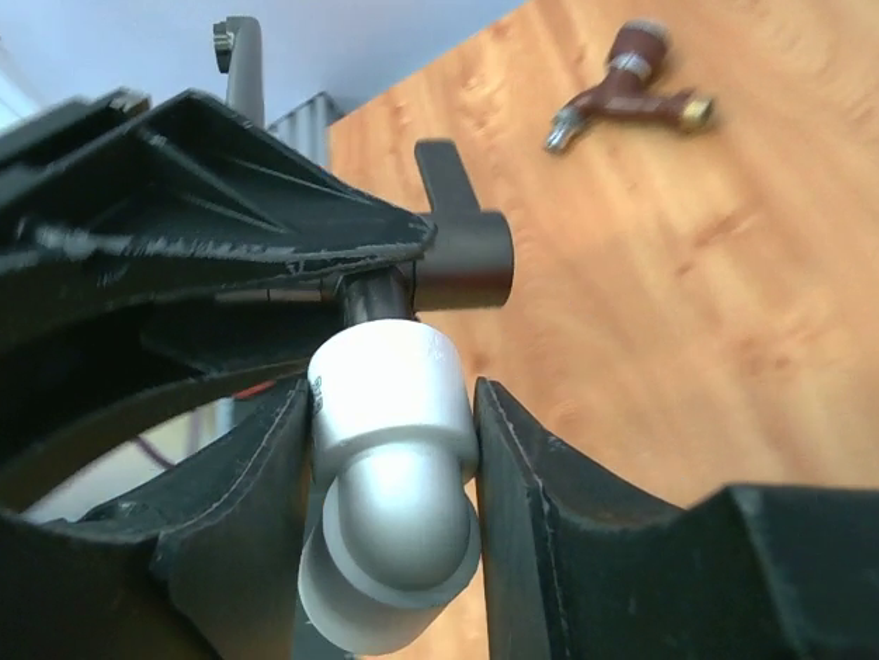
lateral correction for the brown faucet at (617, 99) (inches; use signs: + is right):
+6.4
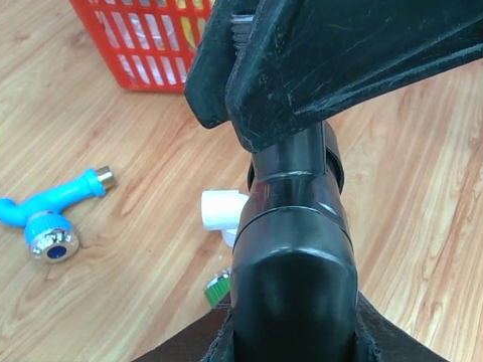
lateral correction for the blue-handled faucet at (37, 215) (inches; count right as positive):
-8.8
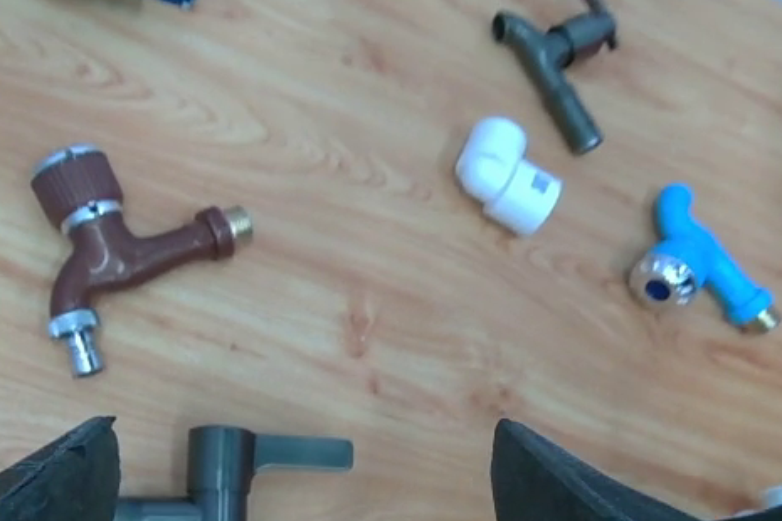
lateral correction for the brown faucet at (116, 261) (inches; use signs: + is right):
-3.5
